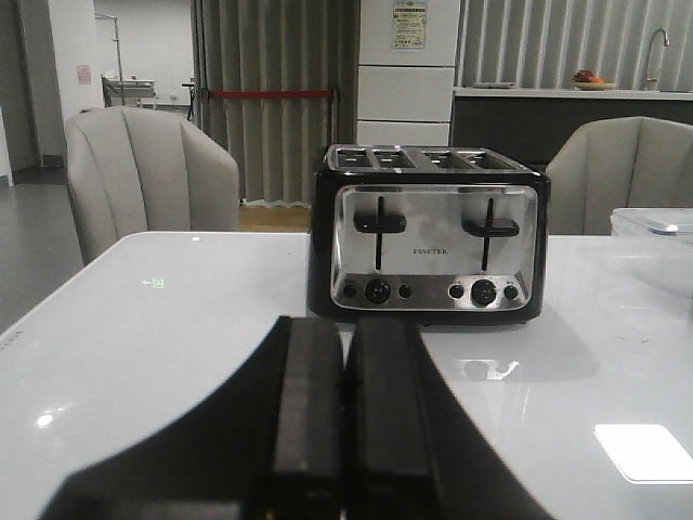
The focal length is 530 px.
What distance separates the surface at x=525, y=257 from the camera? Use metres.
0.571

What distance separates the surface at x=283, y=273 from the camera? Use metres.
0.753

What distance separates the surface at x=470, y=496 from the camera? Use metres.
0.065

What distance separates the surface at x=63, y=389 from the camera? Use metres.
0.472

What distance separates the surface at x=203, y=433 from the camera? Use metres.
0.072

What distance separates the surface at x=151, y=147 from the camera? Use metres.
1.589

